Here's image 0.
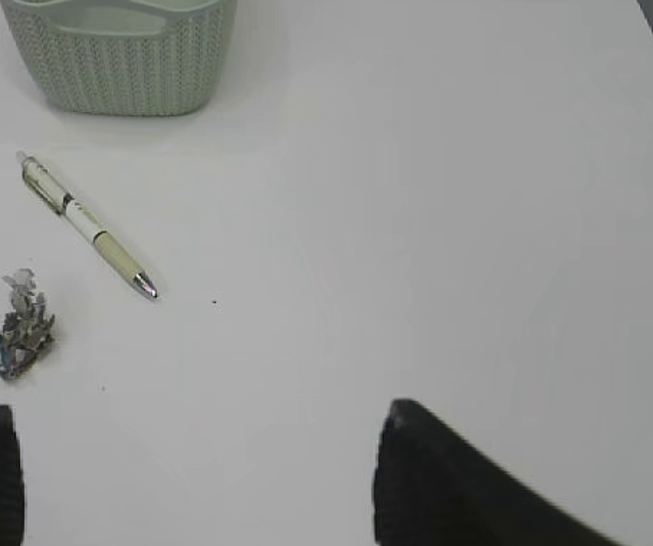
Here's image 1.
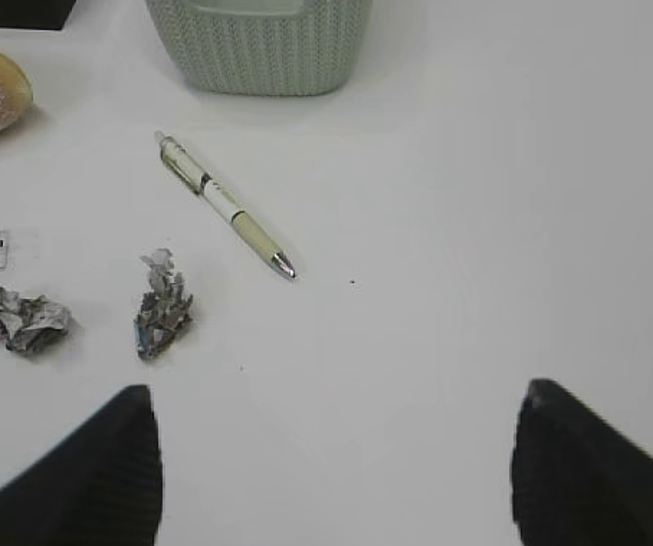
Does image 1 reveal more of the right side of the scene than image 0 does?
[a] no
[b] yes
[a]

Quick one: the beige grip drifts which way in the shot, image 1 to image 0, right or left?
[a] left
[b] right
[a]

